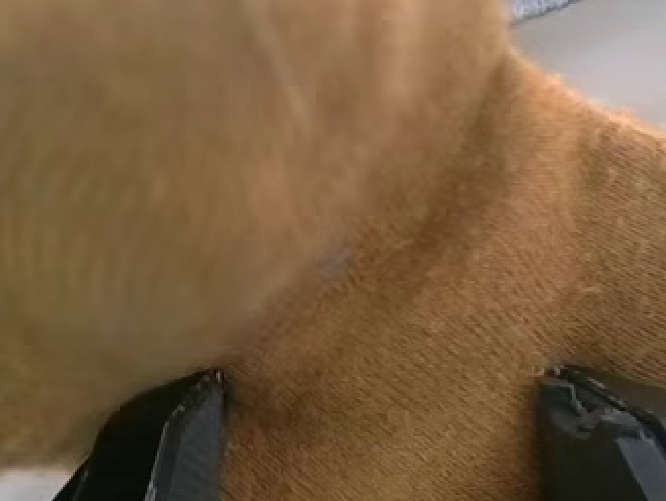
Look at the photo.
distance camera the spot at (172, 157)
2.4 inches
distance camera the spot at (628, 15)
5.4 inches
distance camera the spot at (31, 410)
3.0 inches
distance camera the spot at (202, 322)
3.2 inches
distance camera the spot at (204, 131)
2.4 inches
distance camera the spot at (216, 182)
2.6 inches
